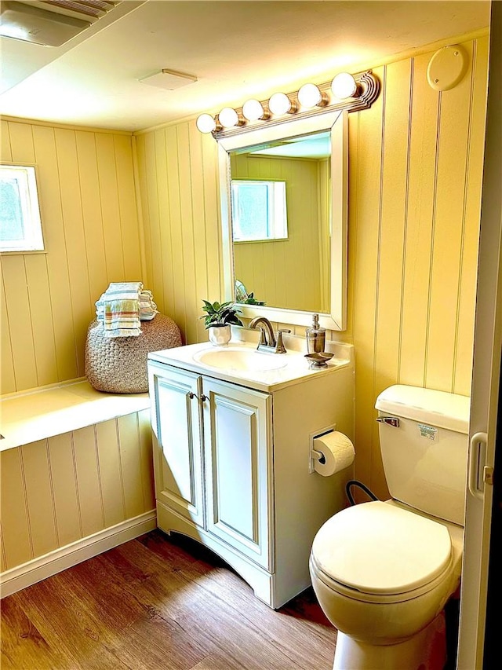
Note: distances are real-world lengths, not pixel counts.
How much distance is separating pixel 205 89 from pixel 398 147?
90 centimetres

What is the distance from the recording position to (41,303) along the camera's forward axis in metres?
2.92

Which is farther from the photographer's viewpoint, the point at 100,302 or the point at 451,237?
the point at 100,302

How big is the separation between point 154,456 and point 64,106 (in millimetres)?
1756

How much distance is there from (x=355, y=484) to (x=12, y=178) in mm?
2358

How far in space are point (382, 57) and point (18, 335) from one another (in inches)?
88.5

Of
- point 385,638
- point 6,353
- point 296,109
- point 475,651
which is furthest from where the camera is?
point 6,353

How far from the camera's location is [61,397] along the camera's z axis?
2.82 metres

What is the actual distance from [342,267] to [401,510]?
966 millimetres

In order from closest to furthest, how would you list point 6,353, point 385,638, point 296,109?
point 385,638
point 296,109
point 6,353

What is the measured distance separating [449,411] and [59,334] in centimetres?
221

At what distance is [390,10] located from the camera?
1465 mm

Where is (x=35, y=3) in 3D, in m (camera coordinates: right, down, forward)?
(-0.54, -0.84, 1.30)

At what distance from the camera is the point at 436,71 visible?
1.74 metres

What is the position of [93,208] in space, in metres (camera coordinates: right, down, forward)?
(-0.94, -0.75, 3.07)

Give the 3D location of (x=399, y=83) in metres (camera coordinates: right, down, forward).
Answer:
(0.54, -0.91, 1.87)

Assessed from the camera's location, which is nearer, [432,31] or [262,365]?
[432,31]

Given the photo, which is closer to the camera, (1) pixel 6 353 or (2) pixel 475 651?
(2) pixel 475 651

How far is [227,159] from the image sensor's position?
2541mm

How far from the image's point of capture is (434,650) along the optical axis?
1.71 metres

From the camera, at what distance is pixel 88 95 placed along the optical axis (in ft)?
7.48

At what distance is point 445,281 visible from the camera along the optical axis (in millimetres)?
1857

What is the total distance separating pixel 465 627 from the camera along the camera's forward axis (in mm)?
1086
